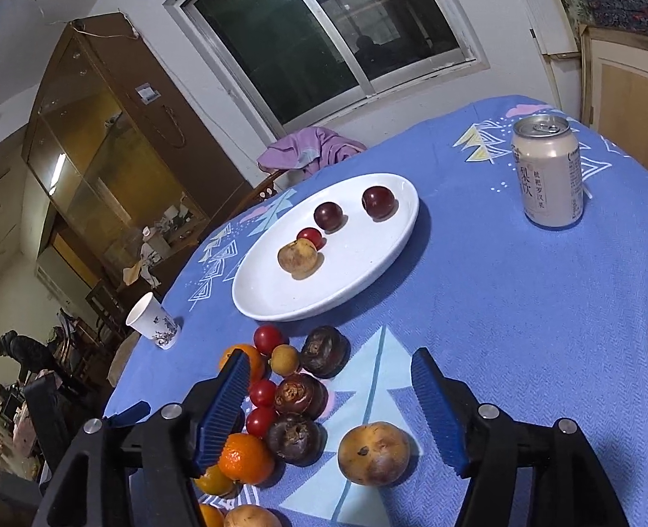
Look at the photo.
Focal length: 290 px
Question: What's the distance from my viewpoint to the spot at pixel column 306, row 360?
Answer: Around 23.5 cm.

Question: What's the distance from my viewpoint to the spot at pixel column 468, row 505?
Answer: Around 4.0 cm.

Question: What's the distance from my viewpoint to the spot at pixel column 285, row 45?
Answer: Around 118.2 cm.

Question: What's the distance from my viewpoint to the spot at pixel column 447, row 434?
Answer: Around 7.2 cm.

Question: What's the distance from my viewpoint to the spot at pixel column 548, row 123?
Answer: Around 17.0 cm.

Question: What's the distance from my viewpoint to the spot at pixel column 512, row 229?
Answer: Around 23.5 cm.

